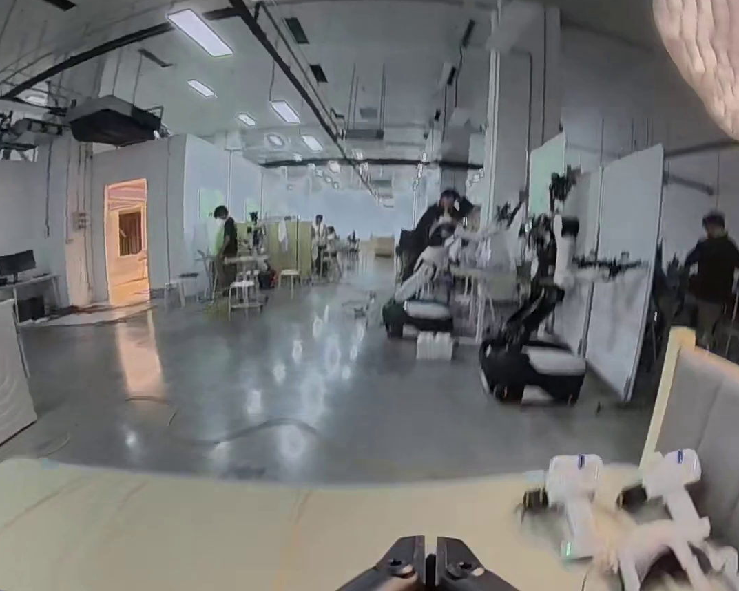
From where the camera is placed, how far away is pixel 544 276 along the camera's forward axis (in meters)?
2.375

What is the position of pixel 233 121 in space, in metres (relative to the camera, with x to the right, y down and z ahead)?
(-2.652, -3.390, 6.942)

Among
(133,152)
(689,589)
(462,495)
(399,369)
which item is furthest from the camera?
(133,152)

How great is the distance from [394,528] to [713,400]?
73.5 centimetres

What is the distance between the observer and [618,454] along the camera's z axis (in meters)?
1.637

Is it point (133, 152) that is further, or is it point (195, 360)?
point (133, 152)

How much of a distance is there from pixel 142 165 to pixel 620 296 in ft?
24.590

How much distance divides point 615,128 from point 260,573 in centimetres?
790.1

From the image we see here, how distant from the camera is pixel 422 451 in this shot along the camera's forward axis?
5.995 feet

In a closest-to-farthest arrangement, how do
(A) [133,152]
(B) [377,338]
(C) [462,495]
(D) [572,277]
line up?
1. (C) [462,495]
2. (D) [572,277]
3. (B) [377,338]
4. (A) [133,152]

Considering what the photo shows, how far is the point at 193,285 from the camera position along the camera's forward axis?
6.402m

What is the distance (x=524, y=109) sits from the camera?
530.7cm

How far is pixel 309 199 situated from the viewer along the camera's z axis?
719.7 cm

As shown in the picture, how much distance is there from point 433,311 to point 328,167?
4408mm

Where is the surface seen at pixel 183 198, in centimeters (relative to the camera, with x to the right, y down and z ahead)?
(-320.7, -175.4, 628.1)

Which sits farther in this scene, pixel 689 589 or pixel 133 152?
pixel 133 152

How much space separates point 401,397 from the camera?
8.296ft

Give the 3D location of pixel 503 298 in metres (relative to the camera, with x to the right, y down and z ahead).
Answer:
(1.476, 0.004, 4.188)

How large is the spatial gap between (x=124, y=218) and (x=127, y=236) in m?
0.349

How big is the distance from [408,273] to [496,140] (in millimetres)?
2910

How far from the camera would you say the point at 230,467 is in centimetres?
170.7

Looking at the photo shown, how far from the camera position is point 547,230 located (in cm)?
227.3

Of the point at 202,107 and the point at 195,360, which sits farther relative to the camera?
the point at 202,107
